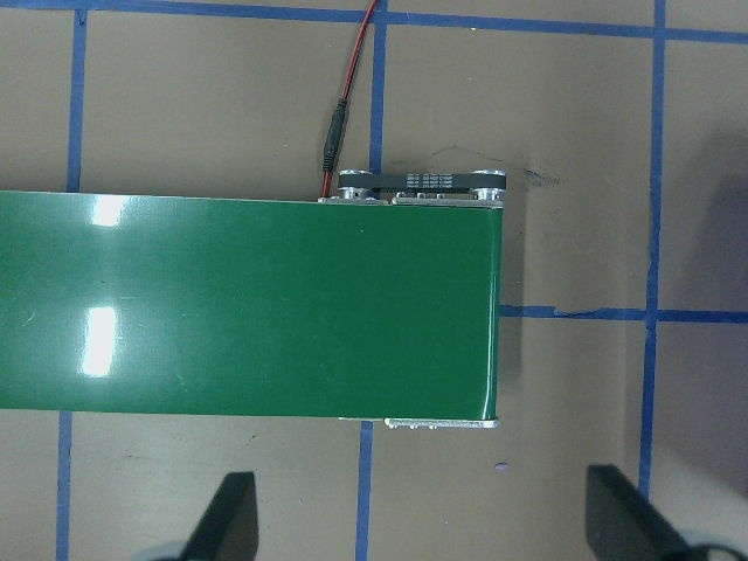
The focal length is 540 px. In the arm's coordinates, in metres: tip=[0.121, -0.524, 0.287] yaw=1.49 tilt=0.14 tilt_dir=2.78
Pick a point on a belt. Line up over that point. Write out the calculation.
Belt: at (246, 305)
Spot straight below the gripper: (383, 376)
Error right in the picture: about -0.095 m
Error up in the picture: about 0.051 m
Picture right, in the arm's axes = (cos(yaw), sin(yaw)) = (cos(1.49), sin(1.49)) = (0.081, 0.997)
Picture up, in the arm's axes = (-sin(yaw), cos(yaw)) = (-0.997, 0.081)
Move = error right * picture right + error up * picture up = -0.095 * (0.081, 0.997) + 0.051 * (-0.997, 0.081) = (-0.059, -0.091) m
Goal = tip + move = (0.121, -0.524) + (-0.059, -0.091) = (0.062, -0.615) m
Distance to move = sqrt((-0.059)^2 + (-0.091)^2) = 0.108 m
Already lined up (within 0.02 m)? 0.108 >= 0.02, so no
